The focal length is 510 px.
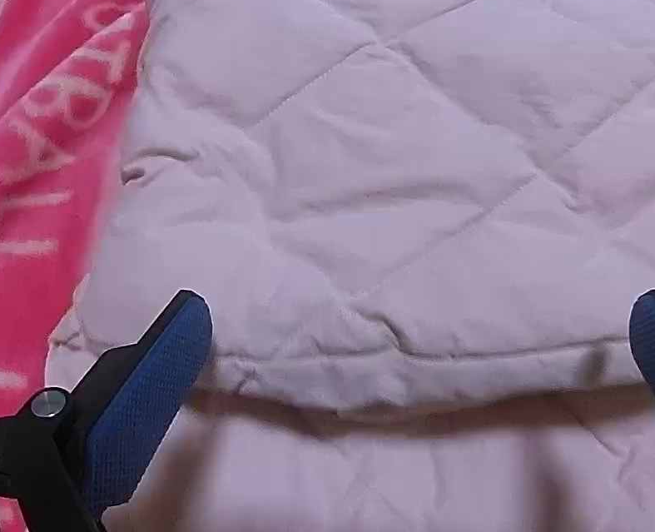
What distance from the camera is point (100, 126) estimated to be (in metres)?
0.251

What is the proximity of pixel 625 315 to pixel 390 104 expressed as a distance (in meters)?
0.099

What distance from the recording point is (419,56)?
0.547 ft

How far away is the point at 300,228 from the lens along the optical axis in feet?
0.483

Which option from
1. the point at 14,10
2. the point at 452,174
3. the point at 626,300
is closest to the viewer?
the point at 626,300

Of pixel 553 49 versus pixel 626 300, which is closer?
pixel 626 300

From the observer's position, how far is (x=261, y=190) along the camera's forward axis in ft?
0.511

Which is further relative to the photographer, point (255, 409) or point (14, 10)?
point (14, 10)

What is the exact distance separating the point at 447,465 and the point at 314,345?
0.064m

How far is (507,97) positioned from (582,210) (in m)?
0.047

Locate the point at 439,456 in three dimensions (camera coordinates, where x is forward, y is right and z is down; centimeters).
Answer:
(15.7, 3.3, 6.3)

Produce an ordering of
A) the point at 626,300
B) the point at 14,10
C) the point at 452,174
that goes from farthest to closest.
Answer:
the point at 14,10, the point at 452,174, the point at 626,300

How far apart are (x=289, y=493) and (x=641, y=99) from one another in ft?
0.597

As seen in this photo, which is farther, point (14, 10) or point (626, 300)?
point (14, 10)

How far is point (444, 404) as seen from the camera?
0.137 meters

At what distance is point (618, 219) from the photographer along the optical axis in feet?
0.455

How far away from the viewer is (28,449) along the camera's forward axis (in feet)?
0.219

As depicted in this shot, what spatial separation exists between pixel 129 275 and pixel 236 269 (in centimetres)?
3.6

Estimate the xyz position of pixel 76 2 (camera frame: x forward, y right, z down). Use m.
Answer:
(0.277, -0.174, -0.159)

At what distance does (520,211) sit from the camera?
0.141m

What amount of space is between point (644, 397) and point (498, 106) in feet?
0.397

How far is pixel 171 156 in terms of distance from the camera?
0.162m

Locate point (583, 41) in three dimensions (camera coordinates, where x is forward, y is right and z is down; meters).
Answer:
(0.165, 0.098, -0.084)
